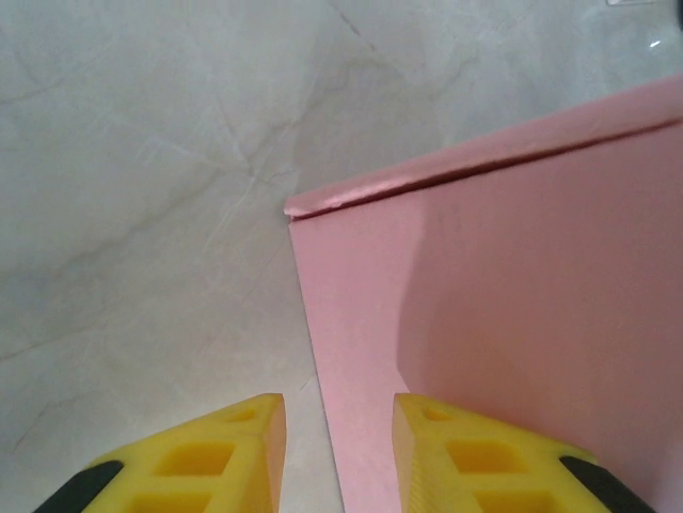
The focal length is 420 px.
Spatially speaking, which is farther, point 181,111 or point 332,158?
point 332,158

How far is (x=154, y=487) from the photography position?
5.7cm

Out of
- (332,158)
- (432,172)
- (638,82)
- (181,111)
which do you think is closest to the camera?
(432,172)

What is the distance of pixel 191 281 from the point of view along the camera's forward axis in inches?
4.51

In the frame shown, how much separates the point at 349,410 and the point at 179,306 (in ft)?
0.18

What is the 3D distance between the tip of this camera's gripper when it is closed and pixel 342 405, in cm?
3.3

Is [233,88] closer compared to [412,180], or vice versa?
[412,180]

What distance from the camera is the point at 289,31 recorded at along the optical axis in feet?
0.44

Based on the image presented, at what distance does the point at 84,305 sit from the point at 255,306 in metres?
0.04

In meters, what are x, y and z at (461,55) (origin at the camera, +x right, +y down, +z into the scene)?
(0.054, -0.087, 0.179)

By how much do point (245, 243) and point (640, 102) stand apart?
9.7 cm

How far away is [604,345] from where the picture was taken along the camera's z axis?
6.6 cm

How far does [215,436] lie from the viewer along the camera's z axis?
0.07 metres

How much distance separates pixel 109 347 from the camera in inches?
4.05

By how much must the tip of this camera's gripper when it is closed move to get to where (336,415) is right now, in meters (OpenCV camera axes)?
(0.000, 0.013, 0.035)

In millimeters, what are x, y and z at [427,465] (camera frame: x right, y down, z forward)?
(14, 31, 63)

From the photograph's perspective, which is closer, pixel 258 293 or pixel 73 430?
pixel 73 430

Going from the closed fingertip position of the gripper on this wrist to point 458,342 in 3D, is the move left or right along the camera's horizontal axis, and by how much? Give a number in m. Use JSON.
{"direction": "right", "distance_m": 0.025}

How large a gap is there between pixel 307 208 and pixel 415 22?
9.9 centimetres

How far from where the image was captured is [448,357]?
0.09 m

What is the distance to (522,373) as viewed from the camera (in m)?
0.08

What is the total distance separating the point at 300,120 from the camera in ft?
0.44

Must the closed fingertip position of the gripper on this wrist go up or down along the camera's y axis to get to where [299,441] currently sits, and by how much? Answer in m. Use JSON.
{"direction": "down", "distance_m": 0.022}

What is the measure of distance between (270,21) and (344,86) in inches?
1.23

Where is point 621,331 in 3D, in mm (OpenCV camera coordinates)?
(44, 11, 64)

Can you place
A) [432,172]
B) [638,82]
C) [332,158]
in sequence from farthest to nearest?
[638,82]
[332,158]
[432,172]

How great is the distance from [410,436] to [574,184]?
0.05 m
